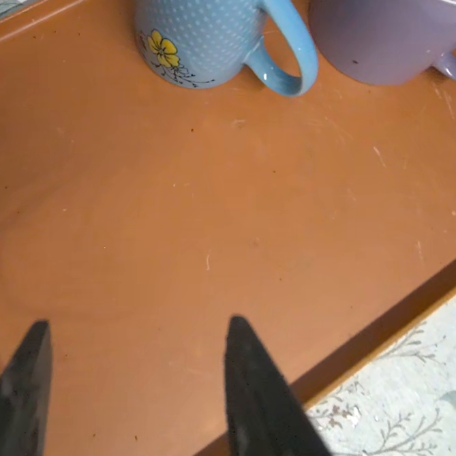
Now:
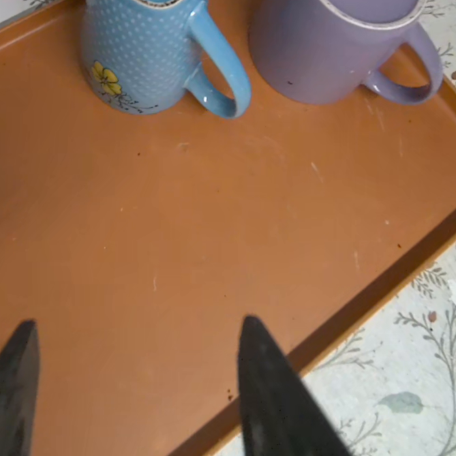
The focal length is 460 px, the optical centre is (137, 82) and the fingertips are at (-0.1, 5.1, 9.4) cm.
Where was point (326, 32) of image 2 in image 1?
[402, 8]
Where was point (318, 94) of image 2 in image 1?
[385, 75]
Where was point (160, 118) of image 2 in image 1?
[215, 93]
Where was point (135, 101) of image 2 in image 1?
[192, 74]
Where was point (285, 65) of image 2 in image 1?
[350, 43]
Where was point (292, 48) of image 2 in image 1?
[359, 25]
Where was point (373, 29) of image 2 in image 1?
out of view
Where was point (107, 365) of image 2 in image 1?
[157, 342]
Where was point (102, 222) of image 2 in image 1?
[154, 198]
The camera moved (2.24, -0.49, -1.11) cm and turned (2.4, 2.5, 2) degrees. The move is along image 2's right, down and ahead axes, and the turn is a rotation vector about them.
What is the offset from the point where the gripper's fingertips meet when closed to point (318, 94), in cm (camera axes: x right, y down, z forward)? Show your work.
Match in image 1: (385, 75)
Lens distortion: small
Without the rotation = (385, 75) rotated by (-2.4, -2.5, -2) degrees = (360, 86)
Disparity in x = 360 − 318 = 42 px
Pixels from centre = 360 − 137 = 223 px
Depth = (focal length × move right − pixels from centre × move ahead) / disparity = (460 × 2.24 − 223 × (-1.11)) / 42 = (1030.4 − (-247.53)) / 42 = 1277.93 / 42 = 30.4 cm
Right of the camera = (x − centre x) × depth / focal length = (318 − 137) × 30.4 / 460 = 12.0 cm
Down from the camera = (y − centre y) × depth / focal length = (94 − 82) × 30.4 / 460 = 0.8 cm
From the fingertips = (right, down, depth) − fingertips = (12.0, 0.8, 30.4) − (-0.1, 5.1, 9.4) = (12.1, -4.3, 21.0) cm
Between the fingers? no
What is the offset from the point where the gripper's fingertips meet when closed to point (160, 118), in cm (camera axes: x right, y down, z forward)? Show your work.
Match in image 1: (215, 93)
Lens distortion: small
Without the rotation = (215, 93) rotated by (-2.4, -2.5, -2) degrees = (195, 110)
Disparity in x = 195 − 160 = 35 px
Pixels from centre = 195 − 137 = 58 px
Depth = (focal length × move right − pixels from centre × move ahead) / disparity = (460 × 2.24 − 58 × (-1.11)) / 35 = (1030.4 − (-64.38)) / 35 = 1094.78 / 35 = 31.3 cm
Right of the camera = (x − centre x) × depth / focal length = (160 − 137) × 31.3 / 460 = 1.6 cm
Down from the camera = (y − centre y) × depth / focal length = (118 − 82) × 31.3 / 460 = 2.4 cm
From the fingertips = (right, down, depth) − fingertips = (1.6, 2.4, 31.3) − (-0.1, 5.1, 9.4) = (1.7, -2.7, 21.9) cm
Between the fingers? no
